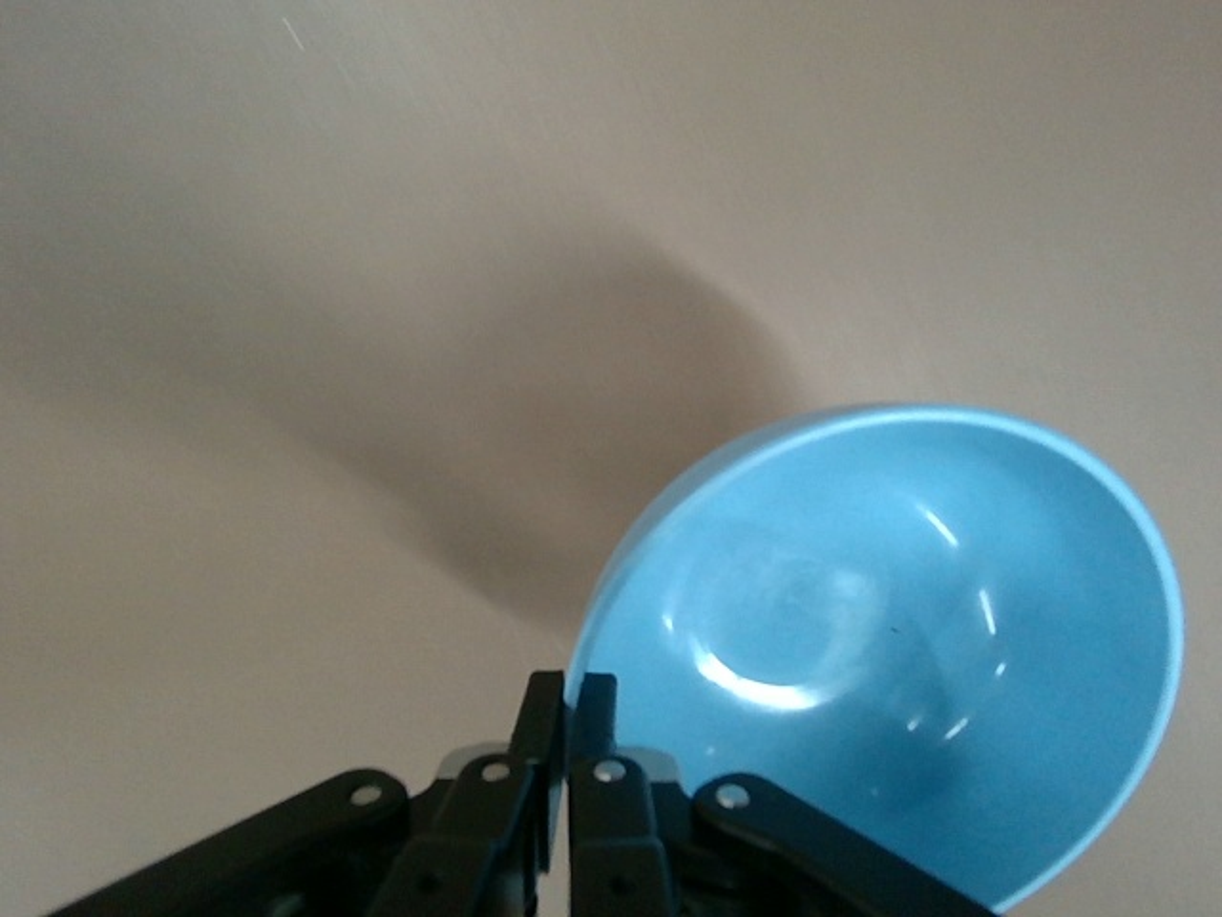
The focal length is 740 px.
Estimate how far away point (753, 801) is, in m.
0.108
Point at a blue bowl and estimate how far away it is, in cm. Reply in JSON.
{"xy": [902, 612], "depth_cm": 19.5}
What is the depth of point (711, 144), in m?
0.227
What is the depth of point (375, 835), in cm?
10.6
